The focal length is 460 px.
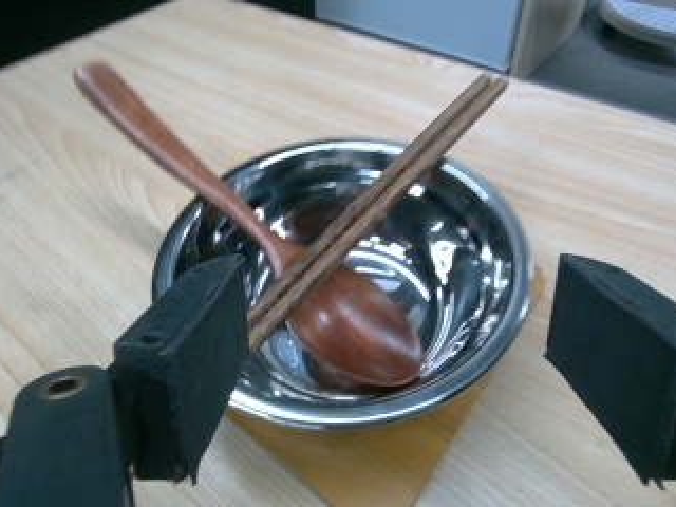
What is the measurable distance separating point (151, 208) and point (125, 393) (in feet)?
0.722

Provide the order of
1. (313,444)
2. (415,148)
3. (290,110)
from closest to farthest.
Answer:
(313,444) → (415,148) → (290,110)

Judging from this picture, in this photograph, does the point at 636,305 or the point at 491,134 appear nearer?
the point at 636,305

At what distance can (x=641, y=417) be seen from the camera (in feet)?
0.226

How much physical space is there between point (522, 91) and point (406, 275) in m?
0.204

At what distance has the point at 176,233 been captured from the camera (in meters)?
0.179

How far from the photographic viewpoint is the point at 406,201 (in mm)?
204

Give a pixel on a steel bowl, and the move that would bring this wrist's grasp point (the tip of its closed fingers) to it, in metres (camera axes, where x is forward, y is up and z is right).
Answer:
(463, 243), offset (0.074, 0.010, 0.037)

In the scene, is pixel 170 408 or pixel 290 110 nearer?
pixel 170 408

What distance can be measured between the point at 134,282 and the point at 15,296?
0.188 feet

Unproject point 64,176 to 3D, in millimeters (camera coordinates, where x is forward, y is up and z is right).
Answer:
(293, 48, -171)

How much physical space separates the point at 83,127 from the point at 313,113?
0.162 meters

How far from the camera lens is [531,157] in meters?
0.275

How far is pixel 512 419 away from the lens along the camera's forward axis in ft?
0.562

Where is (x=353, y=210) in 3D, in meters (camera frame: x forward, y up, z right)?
(0.172, 0.016, 0.006)

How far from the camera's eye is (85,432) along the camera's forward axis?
0.183 ft

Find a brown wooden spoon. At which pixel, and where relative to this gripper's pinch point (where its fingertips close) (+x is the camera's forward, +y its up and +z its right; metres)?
(347, 317), offset (0.061, -0.018, -0.011)

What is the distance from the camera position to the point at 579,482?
155 millimetres

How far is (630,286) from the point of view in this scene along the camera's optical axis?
0.256ft
